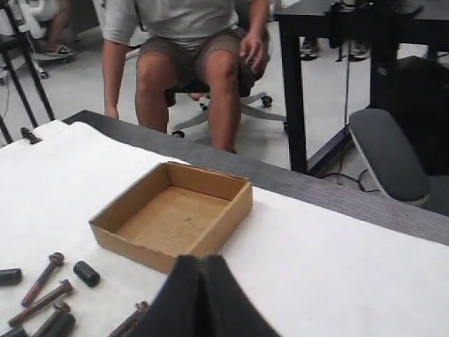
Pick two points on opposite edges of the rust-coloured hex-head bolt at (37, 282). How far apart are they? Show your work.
True span ≈ 7.4 cm
Edge pixels: (21, 303), (61, 254)
Span in the image = √((61 - 21)² + (303 - 254)²) = 63 px
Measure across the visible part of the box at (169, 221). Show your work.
True span ≈ 17.0 cm
Edge pixels: (128, 256), (227, 174)
Span in the image = √((227 - 128)² + (256 - 174)²) = 129 px
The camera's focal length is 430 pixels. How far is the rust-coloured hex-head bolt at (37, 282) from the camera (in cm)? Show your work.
Distance = focal length · true span / span in the image = 430 · 7.4 / 63 = 50.5 cm
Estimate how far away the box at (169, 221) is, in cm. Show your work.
Distance = focal length · true span / span in the image = 430 · 17.0 / 129 = 56.7 cm
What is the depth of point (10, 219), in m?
0.656
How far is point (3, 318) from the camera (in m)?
0.492
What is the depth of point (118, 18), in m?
1.484
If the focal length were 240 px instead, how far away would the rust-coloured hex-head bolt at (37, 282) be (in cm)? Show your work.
Distance = focal length · true span / span in the image = 240 · 7.4 / 63 = 28.2 cm
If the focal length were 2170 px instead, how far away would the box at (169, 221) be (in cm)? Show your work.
Distance = focal length · true span / span in the image = 2170 · 17.0 / 129 = 286.0 cm
